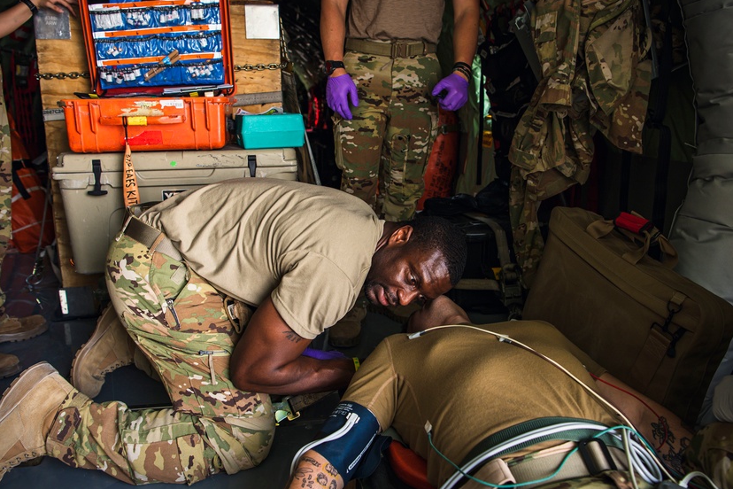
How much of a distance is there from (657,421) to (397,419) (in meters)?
0.70

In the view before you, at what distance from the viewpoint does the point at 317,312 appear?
1632 mm

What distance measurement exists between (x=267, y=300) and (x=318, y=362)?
0.38 m

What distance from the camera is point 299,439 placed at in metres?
2.14

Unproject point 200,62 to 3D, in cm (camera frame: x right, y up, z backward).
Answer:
(-80, 88, -289)

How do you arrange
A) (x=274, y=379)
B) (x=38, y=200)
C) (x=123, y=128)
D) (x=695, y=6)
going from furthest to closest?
1. (x=38, y=200)
2. (x=123, y=128)
3. (x=695, y=6)
4. (x=274, y=379)

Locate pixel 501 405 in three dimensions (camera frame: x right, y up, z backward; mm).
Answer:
(313, -373, -1369)

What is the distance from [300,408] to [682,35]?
2212mm

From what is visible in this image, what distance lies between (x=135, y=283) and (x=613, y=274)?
5.20 ft

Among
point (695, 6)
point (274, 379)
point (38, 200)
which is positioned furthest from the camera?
point (38, 200)

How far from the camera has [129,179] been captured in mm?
2610

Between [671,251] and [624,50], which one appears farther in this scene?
[624,50]

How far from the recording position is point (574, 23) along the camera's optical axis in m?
2.49

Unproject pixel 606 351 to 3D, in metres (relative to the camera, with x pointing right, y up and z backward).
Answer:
(0.82, -0.36, -2.01)

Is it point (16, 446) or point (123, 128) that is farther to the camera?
point (123, 128)

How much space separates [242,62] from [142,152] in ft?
2.36

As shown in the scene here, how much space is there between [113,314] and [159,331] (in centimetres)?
58

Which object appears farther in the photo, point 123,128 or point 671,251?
point 123,128

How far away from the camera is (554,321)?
2305 mm

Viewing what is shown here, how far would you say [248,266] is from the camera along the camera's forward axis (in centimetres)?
181

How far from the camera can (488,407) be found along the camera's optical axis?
1374 millimetres

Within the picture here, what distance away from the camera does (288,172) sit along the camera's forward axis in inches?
108

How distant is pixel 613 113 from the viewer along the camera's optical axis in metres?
2.58
